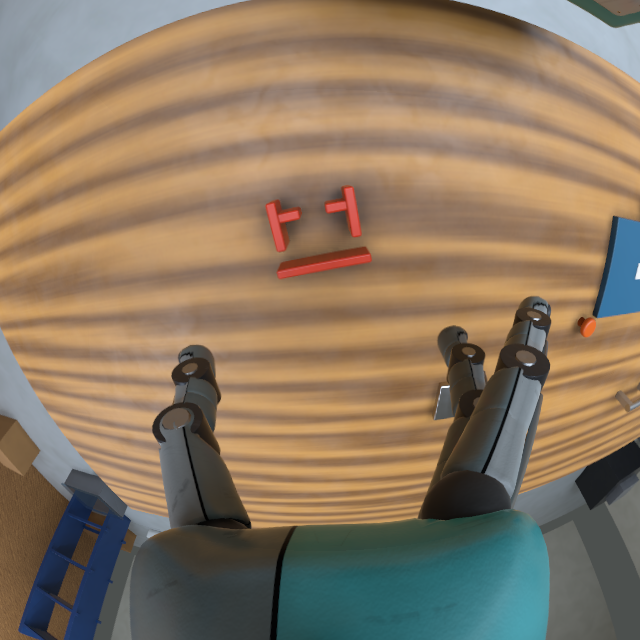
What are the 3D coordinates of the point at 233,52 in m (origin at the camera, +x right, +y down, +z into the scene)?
(-0.073, -0.225, 0.167)

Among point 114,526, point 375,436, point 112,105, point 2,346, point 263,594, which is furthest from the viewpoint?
point 114,526

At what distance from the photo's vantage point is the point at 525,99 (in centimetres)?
17.4

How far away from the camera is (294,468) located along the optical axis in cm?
41.0

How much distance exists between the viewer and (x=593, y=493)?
5.806 ft

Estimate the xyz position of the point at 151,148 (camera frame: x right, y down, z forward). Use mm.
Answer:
(-152, -155, 204)

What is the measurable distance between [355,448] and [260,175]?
1.169 feet

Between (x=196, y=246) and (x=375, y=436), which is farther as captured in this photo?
(x=375, y=436)

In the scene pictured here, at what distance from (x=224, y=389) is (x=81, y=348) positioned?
21.8cm

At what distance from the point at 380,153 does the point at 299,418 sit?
30.6 cm

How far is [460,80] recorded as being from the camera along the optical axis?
175 millimetres

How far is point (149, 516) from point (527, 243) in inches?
139.97

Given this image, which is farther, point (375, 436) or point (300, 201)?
point (375, 436)

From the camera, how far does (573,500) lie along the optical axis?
8.256ft

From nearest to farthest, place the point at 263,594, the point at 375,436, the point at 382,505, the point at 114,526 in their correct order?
the point at 263,594 → the point at 375,436 → the point at 382,505 → the point at 114,526

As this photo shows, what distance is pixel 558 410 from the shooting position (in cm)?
37.0

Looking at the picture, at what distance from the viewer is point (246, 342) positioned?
0.300 m

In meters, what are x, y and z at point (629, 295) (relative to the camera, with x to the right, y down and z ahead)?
(0.447, -0.035, 0.254)

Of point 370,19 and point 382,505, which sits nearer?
point 370,19

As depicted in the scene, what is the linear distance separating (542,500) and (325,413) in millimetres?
3738

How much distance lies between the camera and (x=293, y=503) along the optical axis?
1.542ft

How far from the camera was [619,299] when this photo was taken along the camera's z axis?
0.258m

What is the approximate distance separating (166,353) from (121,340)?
0.214 feet
